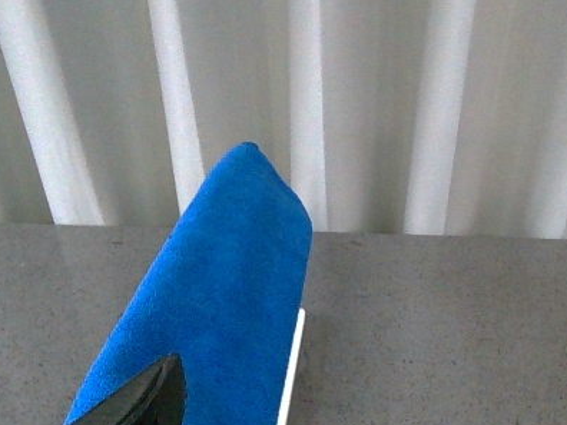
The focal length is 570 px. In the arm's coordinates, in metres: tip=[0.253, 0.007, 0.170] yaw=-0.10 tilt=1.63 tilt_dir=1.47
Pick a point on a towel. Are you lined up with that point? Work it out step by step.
Towel: pixel (209, 338)
Spot straight below the gripper: below the image
Error right in the image ~ -0.087 m
Error up in the image ~ 0.178 m
Image right, in the arm's axes = (cos(yaw), sin(yaw)) = (cos(-0.10), sin(-0.10)) = (0.995, -0.100)
Image up, in the arm's axes = (-sin(yaw), cos(yaw)) = (0.100, 0.995)
Move = error right * image right + error up * image up = -0.087 * (0.995, -0.100) + 0.178 * (0.100, 0.995) = (-0.069, 0.186) m
Target = tip + move = (0.253, 0.007) + (-0.069, 0.186) = (0.184, 0.193) m
Length of the move = sqrt((-0.069)**2 + 0.186**2) = 0.198 m
Lined up (within 0.02 m)? 0.198 >= 0.02, so no
